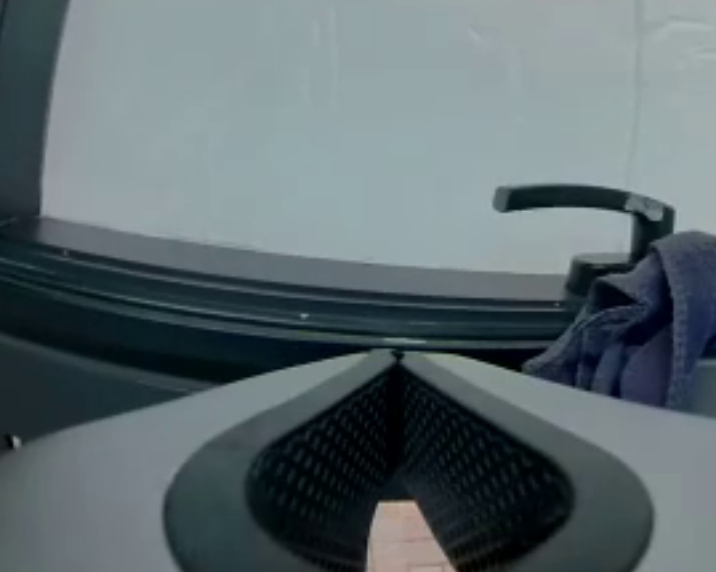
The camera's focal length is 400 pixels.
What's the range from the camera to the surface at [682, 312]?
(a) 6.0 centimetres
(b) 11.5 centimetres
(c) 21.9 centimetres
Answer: b
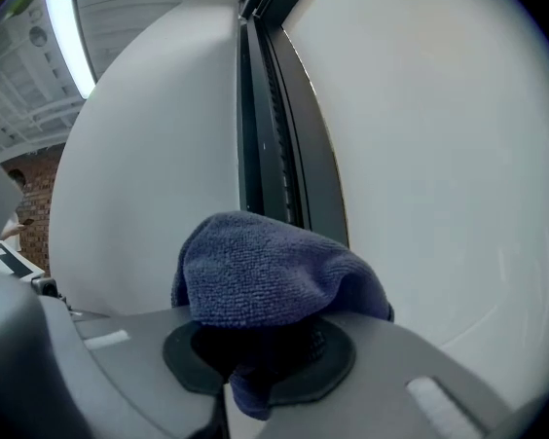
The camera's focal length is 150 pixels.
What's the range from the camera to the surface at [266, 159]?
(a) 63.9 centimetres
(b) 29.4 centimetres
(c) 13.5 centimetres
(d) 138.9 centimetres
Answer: c
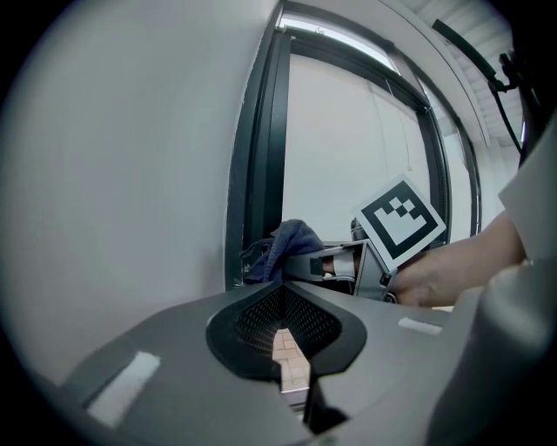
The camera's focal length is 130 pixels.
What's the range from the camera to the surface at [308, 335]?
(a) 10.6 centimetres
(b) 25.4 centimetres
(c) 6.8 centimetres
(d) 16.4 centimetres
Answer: c
